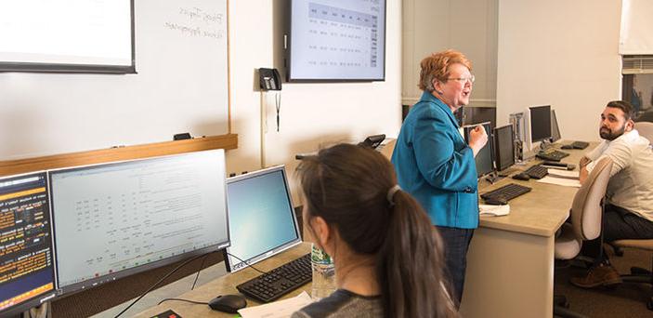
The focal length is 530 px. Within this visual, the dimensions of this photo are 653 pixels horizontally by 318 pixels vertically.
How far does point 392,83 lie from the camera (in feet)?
14.7

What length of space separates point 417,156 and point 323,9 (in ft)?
5.20

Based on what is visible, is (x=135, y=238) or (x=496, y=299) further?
(x=496, y=299)

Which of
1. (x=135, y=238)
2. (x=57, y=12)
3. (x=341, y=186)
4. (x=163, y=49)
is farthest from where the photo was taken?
(x=163, y=49)

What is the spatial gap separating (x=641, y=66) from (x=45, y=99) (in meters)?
4.86

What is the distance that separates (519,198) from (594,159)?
105cm

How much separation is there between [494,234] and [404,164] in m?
0.61

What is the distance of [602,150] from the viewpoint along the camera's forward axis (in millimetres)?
3693

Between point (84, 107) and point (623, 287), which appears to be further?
point (623, 287)

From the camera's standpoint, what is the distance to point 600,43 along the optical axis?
4867 mm

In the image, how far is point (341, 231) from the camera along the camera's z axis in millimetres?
1017

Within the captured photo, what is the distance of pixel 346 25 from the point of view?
365 centimetres

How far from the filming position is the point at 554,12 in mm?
5051

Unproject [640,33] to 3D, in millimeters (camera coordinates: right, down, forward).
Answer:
(2809, -1126, 4754)

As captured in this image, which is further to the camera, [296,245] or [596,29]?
[596,29]

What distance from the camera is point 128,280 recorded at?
2.45 meters

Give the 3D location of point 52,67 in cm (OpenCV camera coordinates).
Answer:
(-100, -34, 195)

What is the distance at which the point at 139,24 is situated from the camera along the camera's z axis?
7.46 feet

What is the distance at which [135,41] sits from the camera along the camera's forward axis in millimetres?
2236

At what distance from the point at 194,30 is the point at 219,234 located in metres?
1.31

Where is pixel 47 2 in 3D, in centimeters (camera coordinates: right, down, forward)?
(-100, -56, 191)

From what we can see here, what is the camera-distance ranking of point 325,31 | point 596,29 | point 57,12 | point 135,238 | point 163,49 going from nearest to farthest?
point 135,238 → point 57,12 → point 163,49 → point 325,31 → point 596,29

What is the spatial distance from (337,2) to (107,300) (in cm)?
228
